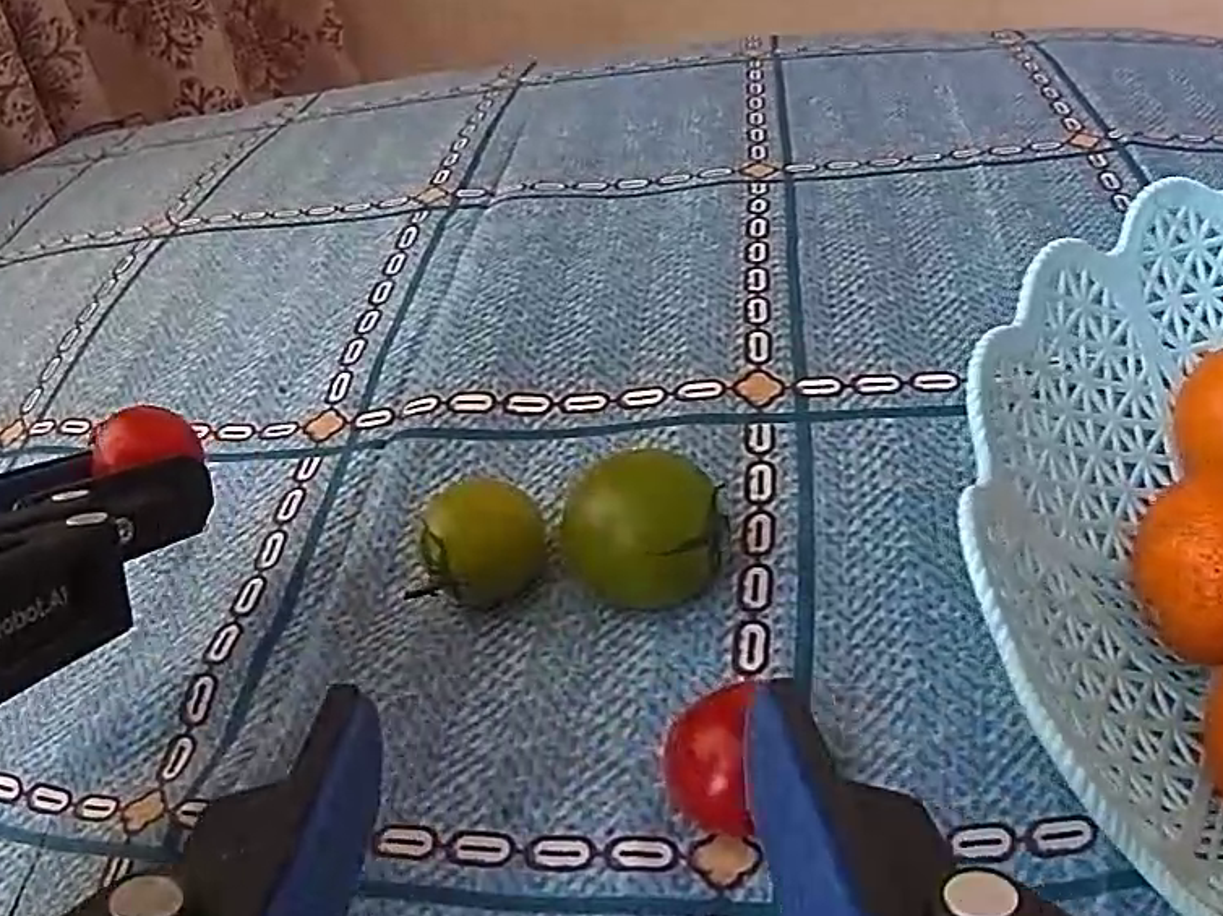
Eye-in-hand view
**I'm about to grab the green fruit near 639,534. How wide is it? Round it.**
about 0.04 m

**How far away from the viewer does the green fruit near 639,534 sit? Round it.**
about 0.20 m

